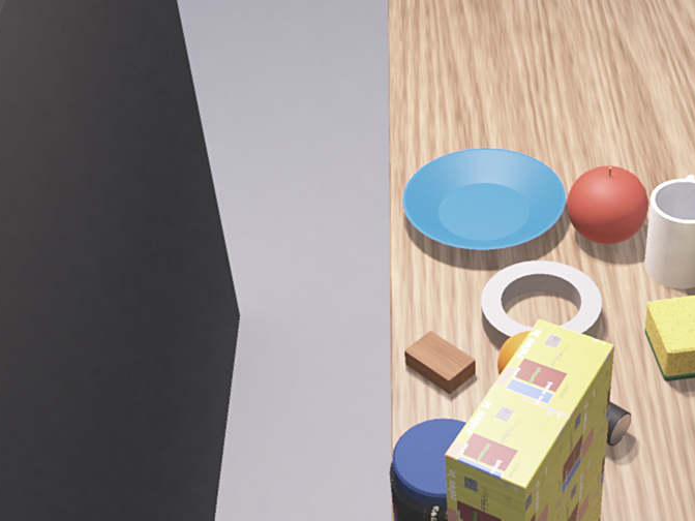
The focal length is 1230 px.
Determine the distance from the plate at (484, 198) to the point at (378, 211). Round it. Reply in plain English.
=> The plate at (484, 198) and the point at (378, 211) sit about 1.4m from each other.
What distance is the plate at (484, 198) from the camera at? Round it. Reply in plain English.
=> In this image, the depth of the plate at (484, 198) is roughly 1.3m.
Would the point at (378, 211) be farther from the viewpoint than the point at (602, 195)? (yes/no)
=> Yes.
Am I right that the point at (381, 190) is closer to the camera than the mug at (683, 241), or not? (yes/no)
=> No.
